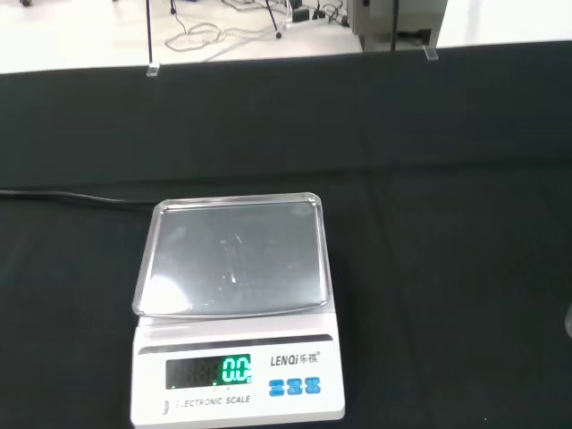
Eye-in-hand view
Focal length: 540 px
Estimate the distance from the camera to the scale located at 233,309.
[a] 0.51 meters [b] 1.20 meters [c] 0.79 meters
[a]
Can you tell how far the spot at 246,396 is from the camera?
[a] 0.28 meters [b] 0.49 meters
[b]
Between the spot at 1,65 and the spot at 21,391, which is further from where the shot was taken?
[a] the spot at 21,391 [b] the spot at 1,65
[b]
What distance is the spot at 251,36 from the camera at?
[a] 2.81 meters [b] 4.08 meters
[a]
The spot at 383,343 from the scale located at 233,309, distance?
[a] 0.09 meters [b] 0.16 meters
[b]
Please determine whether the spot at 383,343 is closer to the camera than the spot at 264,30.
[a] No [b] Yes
[b]
